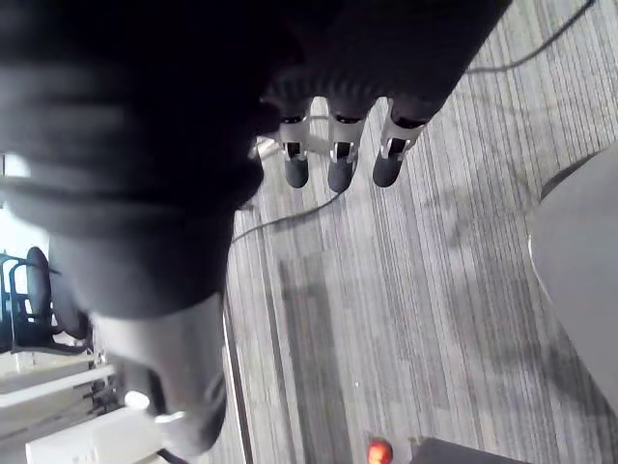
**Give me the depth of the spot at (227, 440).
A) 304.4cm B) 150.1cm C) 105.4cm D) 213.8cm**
C) 105.4cm

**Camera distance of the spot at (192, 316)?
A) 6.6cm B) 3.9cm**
A) 6.6cm

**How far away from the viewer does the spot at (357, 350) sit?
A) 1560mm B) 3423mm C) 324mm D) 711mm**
D) 711mm

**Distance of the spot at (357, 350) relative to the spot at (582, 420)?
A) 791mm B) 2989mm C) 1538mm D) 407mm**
D) 407mm

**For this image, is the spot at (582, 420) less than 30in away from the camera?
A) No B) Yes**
B) Yes

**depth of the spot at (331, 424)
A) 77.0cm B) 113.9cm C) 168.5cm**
A) 77.0cm

